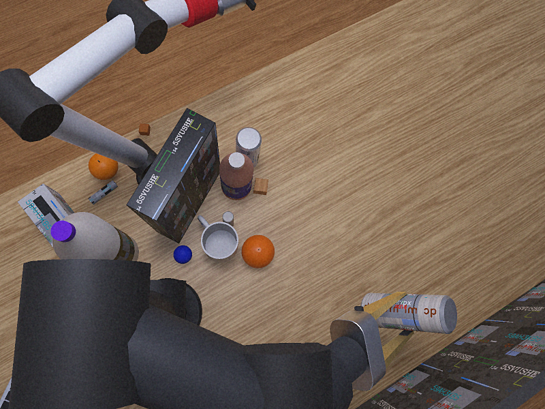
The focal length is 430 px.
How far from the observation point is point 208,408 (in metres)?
0.38

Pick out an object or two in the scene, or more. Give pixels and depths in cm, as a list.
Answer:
- block [144, 129]: 96.8 cm
- box [179, 177]: 68.8 cm
- can [417, 313]: 60.3 cm
- mug [219, 240]: 94.4 cm

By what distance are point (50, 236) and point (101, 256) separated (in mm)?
212

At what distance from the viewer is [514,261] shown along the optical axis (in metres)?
1.00

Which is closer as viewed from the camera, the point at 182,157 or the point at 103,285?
the point at 103,285

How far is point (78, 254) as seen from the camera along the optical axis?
2.191ft

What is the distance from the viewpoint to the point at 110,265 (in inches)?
14.01

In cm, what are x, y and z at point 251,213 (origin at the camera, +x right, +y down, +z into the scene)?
(-4.7, 2.1, 96.8)

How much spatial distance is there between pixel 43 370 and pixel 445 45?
3.743 ft

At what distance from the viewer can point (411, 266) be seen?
0.97 m

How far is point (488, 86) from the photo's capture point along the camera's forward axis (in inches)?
43.09

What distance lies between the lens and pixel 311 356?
404 mm

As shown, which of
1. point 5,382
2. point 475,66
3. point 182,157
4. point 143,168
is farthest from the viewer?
point 475,66

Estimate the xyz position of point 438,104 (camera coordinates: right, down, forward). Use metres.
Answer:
(0.418, -0.251, 1.070)

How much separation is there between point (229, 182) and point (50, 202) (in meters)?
0.36

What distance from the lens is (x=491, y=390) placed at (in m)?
0.67

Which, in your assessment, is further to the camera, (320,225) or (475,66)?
(475,66)

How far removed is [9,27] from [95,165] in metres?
1.17
